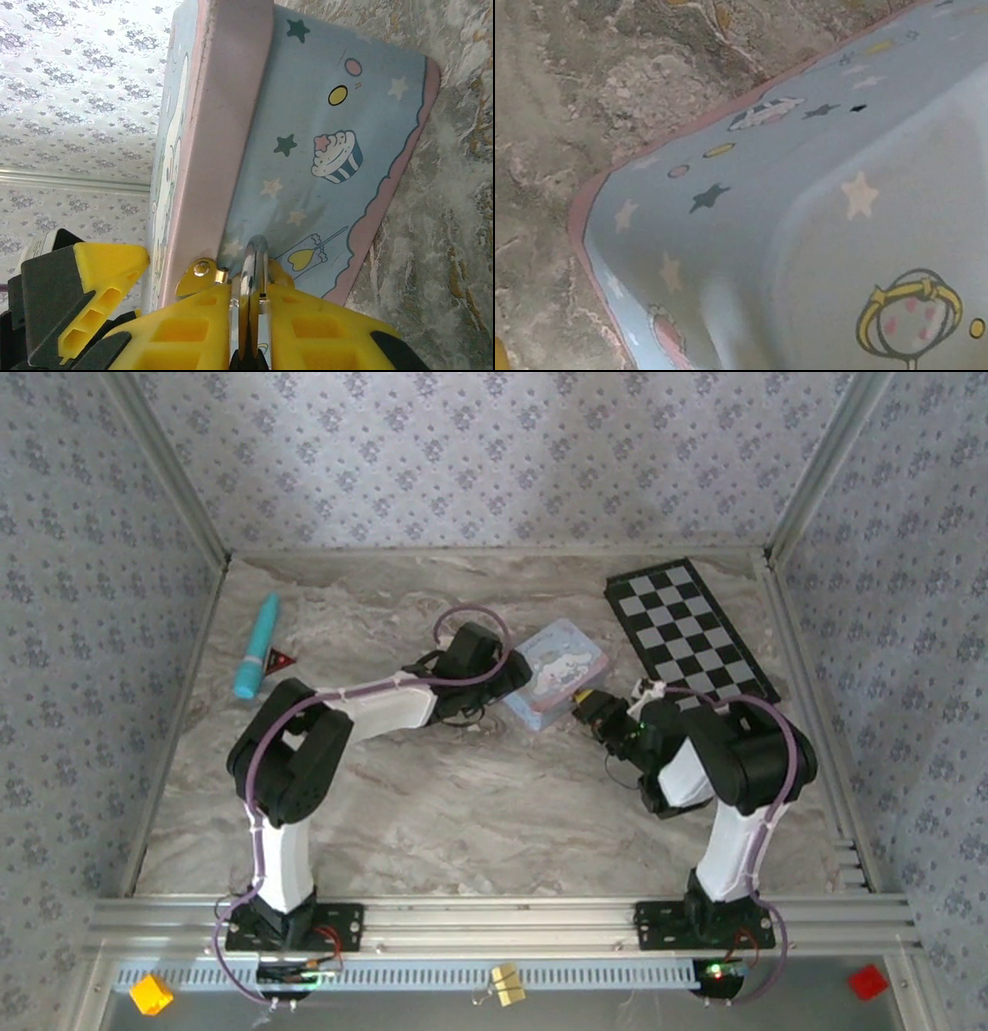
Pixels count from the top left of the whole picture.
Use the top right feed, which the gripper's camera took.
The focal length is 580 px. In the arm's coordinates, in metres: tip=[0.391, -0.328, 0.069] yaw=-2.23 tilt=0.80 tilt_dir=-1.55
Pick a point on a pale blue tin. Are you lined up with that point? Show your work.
Pale blue tin: pixel (924, 178)
Spot straight below the gripper: (742, 363)
Error right in the image: about 0.012 m
Error up in the image: about 0.031 m
Image right, in the arm's axes = (cos(yaw), sin(yaw)) = (cos(-2.23), sin(-2.23)) = (-0.612, -0.790)
Image up, in the arm's axes = (-sin(yaw), cos(yaw)) = (0.790, -0.612)
Move = error right * image right + error up * image up = 0.012 * (-0.612, -0.790) + 0.031 * (0.790, -0.612) = (0.017, -0.028) m
Goal = tip + move = (0.391, -0.328) + (0.017, -0.028) = (0.408, -0.356) m
Length of the move = sqrt(0.017^2 + (-0.028)^2) = 0.033 m
Lined up (within 0.02 m)? 0.033 >= 0.02, so no
